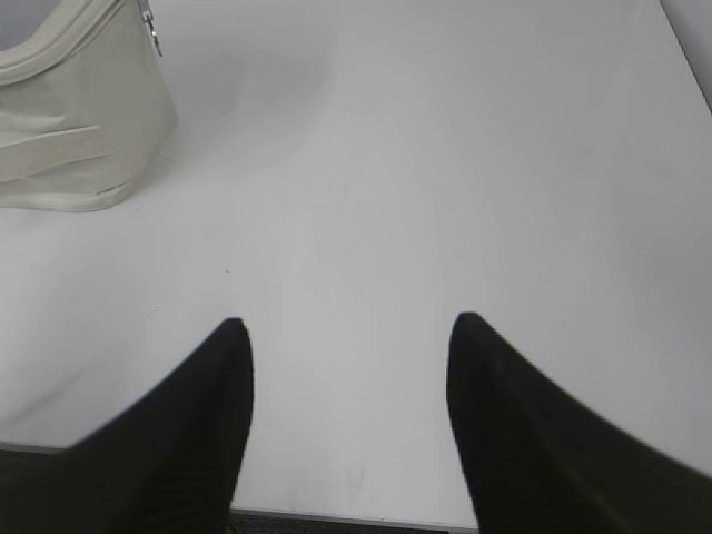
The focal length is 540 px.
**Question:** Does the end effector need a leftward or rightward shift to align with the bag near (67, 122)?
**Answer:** Left.

